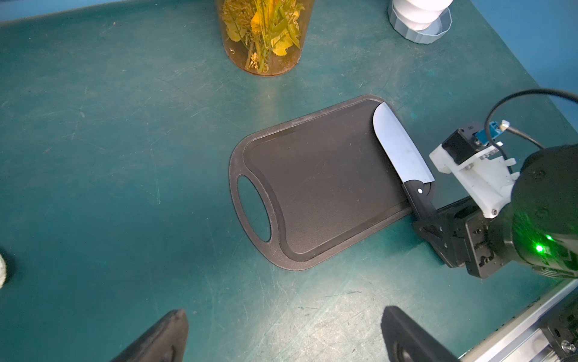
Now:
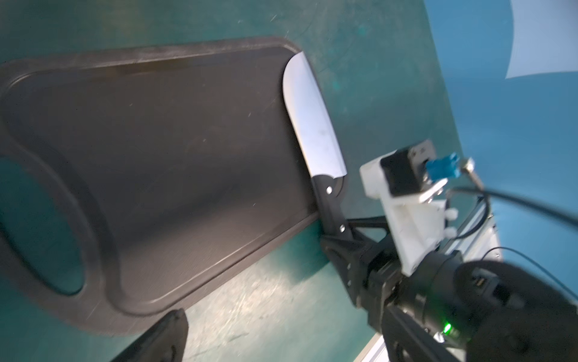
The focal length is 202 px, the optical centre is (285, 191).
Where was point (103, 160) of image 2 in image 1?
[278, 174]
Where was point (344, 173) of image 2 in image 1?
[432, 179]
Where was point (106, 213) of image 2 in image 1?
[280, 201]
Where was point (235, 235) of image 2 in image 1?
[347, 220]
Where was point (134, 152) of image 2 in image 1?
[291, 170]
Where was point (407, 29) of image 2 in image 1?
[480, 58]
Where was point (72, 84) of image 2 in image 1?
[267, 141]
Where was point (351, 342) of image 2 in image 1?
[463, 335]
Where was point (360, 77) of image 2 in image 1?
[436, 106]
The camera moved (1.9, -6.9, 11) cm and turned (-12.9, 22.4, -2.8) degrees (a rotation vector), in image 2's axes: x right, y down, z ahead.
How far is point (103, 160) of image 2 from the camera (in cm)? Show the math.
In image 1: (278, 174)
Lens distortion: small
Without the rotation = (278, 174) rotated by (12.9, -22.4, 2.8) degrees = (193, 119)
Shift in x = 193 - 103 = 90 px
Pixels from centre = 193 - 285 = -92 px
Depth = (focal length · move right - pixels from centre · move ahead) / shift = (202 · 1.9 - (-92) · 11) / 90 = (383.8 - (-1012)) / 90 = 1395.8 / 90 = 15.5 cm
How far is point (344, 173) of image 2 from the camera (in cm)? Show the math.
In image 1: (432, 179)
Lens distortion: small
Without the rotation = (432, 179) rotated by (12.9, -22.4, 2.8) degrees = (338, 142)
Shift in y = 142 - 173 = -31 px
Pixels from centre = 142 - 191 = -49 px
Depth = (focal length · move down - pixels from centre · move ahead) / shift = (202 · (-6.9) - (-49) · 11) / (-31) = (-1393.8 - (-539)) / (-31) = -854.8 / (-31) = 27.6 cm
